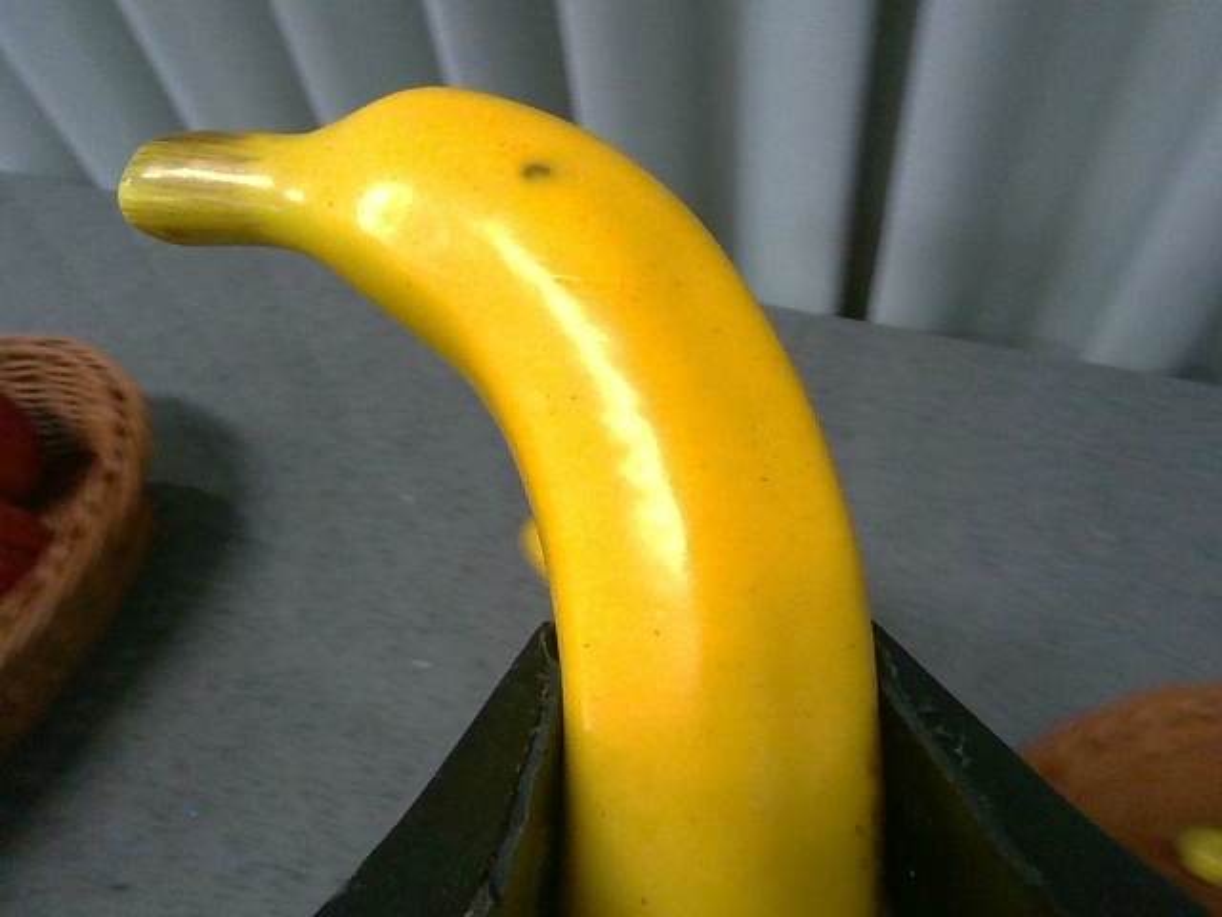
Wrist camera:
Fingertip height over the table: 19.8 cm
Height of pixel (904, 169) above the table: 8.8 cm
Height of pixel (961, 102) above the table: 12.3 cm
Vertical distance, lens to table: 28.9 cm
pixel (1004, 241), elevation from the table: 3.8 cm
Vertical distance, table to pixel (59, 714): 0.0 cm
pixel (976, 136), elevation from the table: 10.6 cm
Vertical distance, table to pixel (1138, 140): 9.8 cm
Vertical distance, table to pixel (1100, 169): 8.1 cm
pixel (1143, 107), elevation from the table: 11.2 cm
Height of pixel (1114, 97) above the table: 11.4 cm
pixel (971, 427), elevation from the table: 0.0 cm
